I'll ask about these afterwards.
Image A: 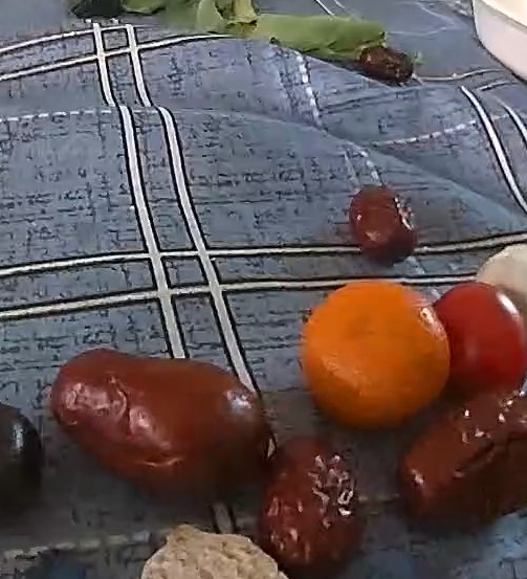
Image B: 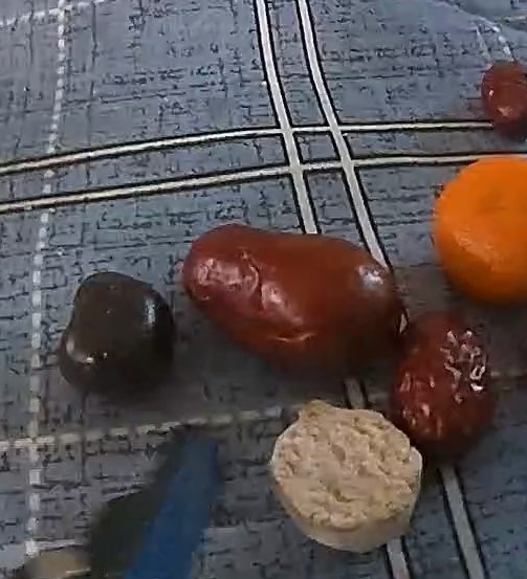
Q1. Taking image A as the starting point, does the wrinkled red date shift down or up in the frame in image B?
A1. Up.

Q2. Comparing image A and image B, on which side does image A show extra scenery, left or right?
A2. Right.

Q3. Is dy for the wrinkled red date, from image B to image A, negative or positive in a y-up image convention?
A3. Negative.

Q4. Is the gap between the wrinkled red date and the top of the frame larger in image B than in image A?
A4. No.

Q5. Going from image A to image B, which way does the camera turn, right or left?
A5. Left.

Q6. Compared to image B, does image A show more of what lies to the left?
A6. No.

